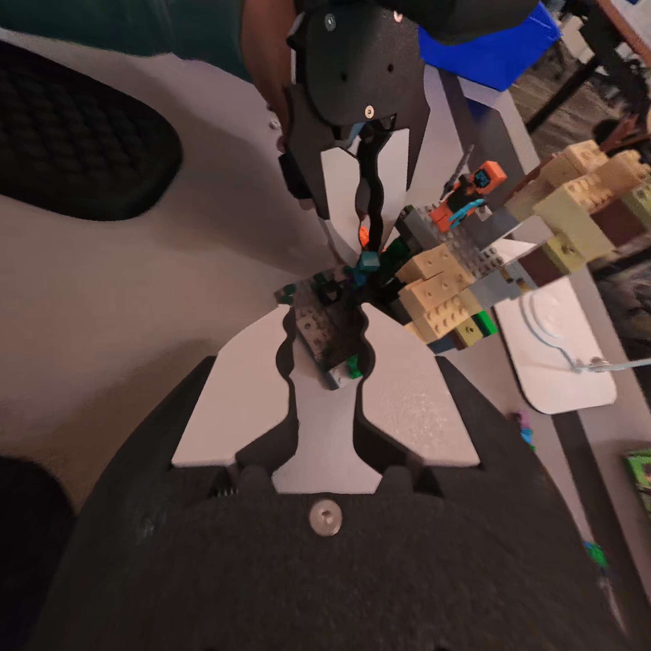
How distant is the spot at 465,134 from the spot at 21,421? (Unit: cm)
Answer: 62.3 cm.
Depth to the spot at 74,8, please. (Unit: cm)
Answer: 17.7 cm.
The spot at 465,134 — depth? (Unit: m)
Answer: 0.452 m.
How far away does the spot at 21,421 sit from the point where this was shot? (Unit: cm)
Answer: 15.5 cm.
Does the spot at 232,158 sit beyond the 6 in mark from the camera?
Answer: Yes.
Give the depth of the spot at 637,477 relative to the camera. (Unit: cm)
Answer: 29.4 cm.
